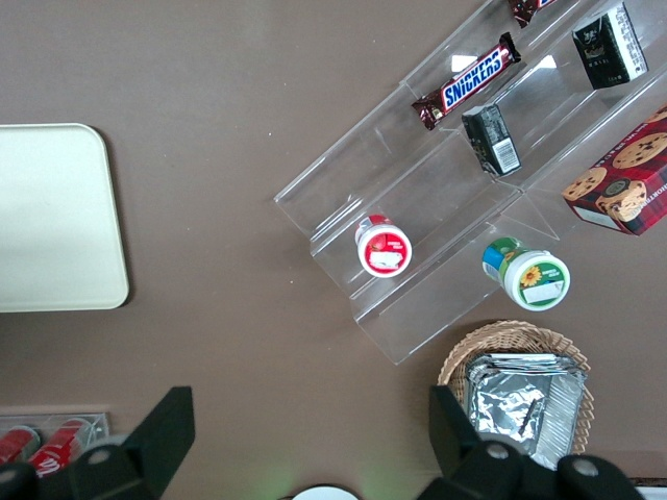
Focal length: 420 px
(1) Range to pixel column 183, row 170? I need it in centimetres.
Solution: 55.9 centimetres
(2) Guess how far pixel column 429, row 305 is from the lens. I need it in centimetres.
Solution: 54.4 centimetres
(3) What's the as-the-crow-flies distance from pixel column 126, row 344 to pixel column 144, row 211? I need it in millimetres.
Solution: 209 millimetres
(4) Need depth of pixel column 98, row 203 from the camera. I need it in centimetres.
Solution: 56.7 centimetres
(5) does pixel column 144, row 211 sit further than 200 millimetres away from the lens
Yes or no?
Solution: yes
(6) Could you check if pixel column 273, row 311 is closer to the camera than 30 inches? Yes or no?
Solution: yes
